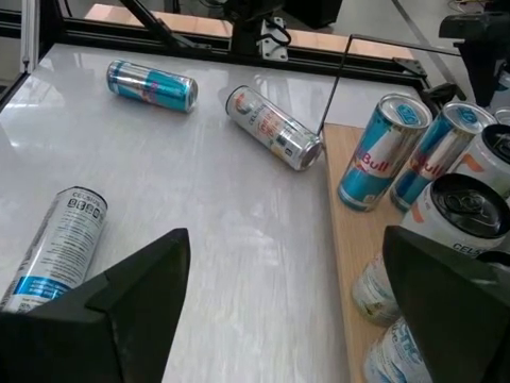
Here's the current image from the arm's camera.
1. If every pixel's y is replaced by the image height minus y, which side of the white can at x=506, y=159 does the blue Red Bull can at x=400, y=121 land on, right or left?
Left.
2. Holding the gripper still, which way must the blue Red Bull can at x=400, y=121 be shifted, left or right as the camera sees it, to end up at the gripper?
Left.
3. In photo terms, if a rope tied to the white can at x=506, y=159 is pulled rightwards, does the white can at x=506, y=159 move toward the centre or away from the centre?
Away from the centre.
